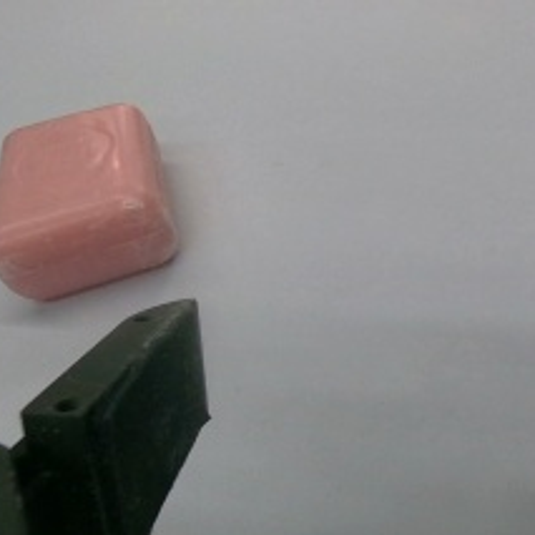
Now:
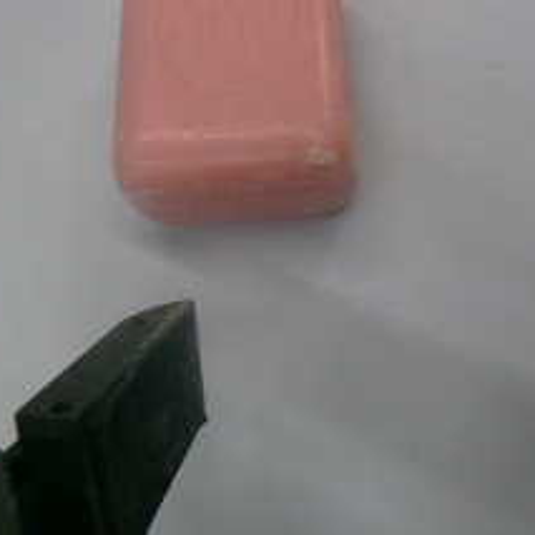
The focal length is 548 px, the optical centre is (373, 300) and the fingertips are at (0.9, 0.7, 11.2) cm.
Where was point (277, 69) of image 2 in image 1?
[100, 170]
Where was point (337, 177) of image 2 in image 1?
[149, 219]
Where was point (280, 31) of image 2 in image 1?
[102, 152]
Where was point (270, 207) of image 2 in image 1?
[107, 258]
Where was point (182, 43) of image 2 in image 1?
[35, 173]
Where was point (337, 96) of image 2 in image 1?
[143, 175]
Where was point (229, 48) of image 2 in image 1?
[68, 168]
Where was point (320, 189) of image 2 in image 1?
[140, 233]
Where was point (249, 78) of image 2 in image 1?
[81, 178]
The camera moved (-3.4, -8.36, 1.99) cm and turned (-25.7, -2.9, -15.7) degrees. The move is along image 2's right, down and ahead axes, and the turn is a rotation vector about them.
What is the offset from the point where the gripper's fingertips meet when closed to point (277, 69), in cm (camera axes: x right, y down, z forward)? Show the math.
Same point in image 1: (100, 170)
Lens distortion: small
Without the rotation = (100, 170) rotated by (25.7, 2.9, 15.7) degrees = (157, -228)
Parallax in y = -228 − 69 = -297 px
Pixels from centre = -228 − 300 = -528 px
Depth = (focal length × move down − pixels from centre × move ahead) ÷ parallax = (548 × (-8.36) − (-528) × 1.99) ÷ (-297) = (-4581.28 − (-1050.72)) ÷ (-297) = -3530.56 ÷ (-297) = 11.9 cm
Right of the camera = (x − centre x) × depth ÷ focal length = (277 − 373) × 11.9 ÷ 548 = -2.1 cm
Down from the camera = (y − centre y) × depth ÷ focal length = (69 − 300) × 11.9 ÷ 548 = -5.0 cm
From the fingertips = (right, down, depth) − fingertips = (-2.1, -5.0, 11.9) − (0.9, 0.7, 11.2) = (-3.0, -5.7, 0.7) cm
Between the fingers? no
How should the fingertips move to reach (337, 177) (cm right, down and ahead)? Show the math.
Same point in image 1: (149, 219)
Lens distortion: small
Without the rotation = (149, 219) rotated by (25.7, 2.9, 15.7) degrees = (210, -135)
Parallax in y = -135 − 177 = -312 px
Pixels from centre = -135 − 300 = -435 px
Depth = (focal length × move down − pixels from centre × move ahead) ÷ parallax = (548 × (-8.36) − (-435) × 1.99) ÷ (-312) = (-4581.28 − (-865.65)) ÷ (-312) = -3715.63 ÷ (-312) = 11.9 cm
Right of the camera = (x − centre x) × depth ÷ focal length = (337 − 373) × 11.9 ÷ 548 = -0.8 cm
Down from the camera = (y − centre y) × depth ÷ focal length = (177 − 300) × 11.9 ÷ 548 = -2.7 cm
From the fingertips = (right, down, depth) − fingertips = (-0.8, -2.7, 11.9) − (0.9, 0.7, 11.2) = (-1.7, -3.4, 0.7) cm
Between the fingers? no
